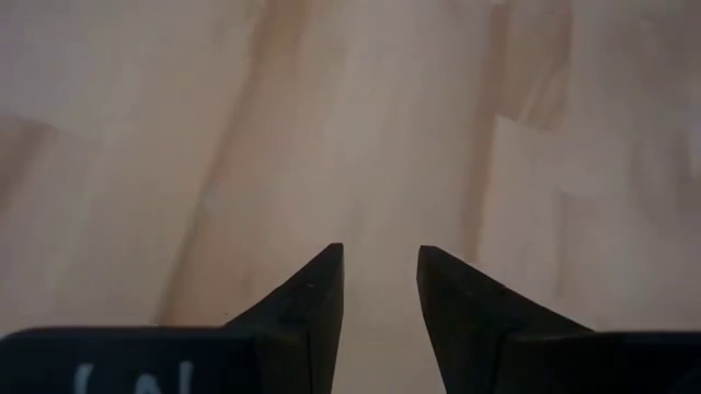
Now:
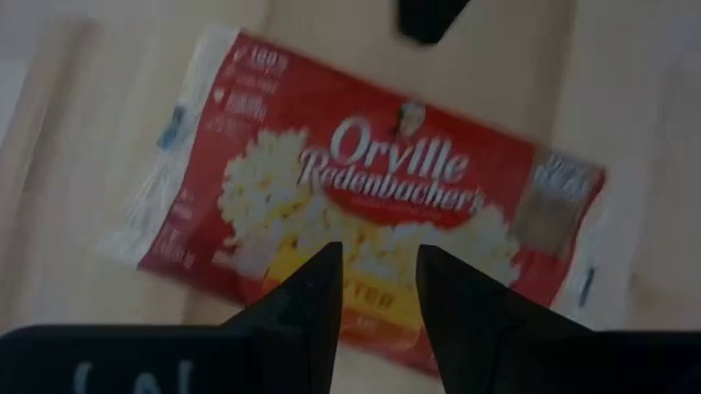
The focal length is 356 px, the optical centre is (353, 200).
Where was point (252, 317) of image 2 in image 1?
on the gripper
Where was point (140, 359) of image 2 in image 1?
on the gripper
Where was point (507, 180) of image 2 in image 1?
hidden
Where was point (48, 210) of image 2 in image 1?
out of view
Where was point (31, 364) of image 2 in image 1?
on the gripper
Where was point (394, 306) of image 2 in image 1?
out of view
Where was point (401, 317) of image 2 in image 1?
out of view
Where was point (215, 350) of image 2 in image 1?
on the gripper
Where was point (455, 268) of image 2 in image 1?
on the gripper
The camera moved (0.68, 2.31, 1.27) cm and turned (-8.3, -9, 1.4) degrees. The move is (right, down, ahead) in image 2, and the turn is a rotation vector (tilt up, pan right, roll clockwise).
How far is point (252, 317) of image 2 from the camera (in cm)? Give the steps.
In image 1: it moves with the camera, so can't triangulate
Estimated depth ≈ 6.2 cm
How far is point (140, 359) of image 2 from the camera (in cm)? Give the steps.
In image 1: it moves with the camera, so can't triangulate
Estimated depth ≈ 3.4 cm
